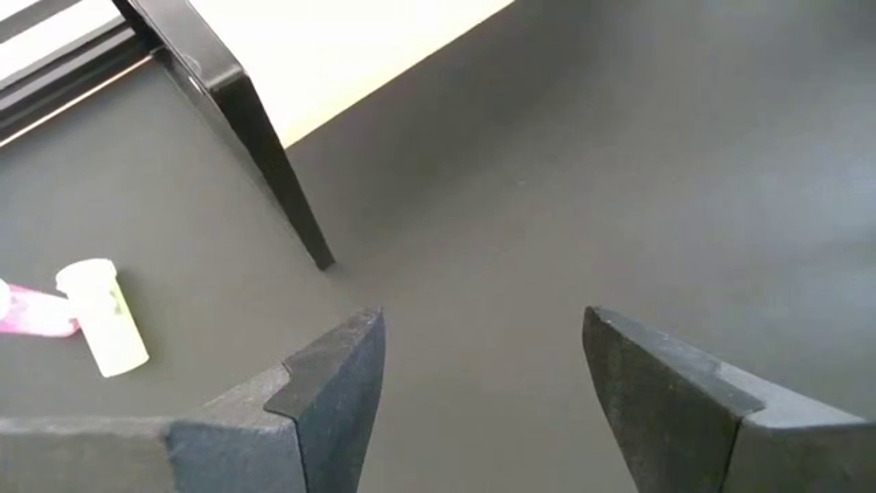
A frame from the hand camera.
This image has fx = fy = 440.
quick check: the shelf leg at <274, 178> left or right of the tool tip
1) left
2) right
1) left
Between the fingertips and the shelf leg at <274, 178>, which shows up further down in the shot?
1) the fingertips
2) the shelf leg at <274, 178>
1) the fingertips
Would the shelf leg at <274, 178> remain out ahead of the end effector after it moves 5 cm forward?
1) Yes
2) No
1) Yes
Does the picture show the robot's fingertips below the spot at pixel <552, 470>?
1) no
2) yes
1) no
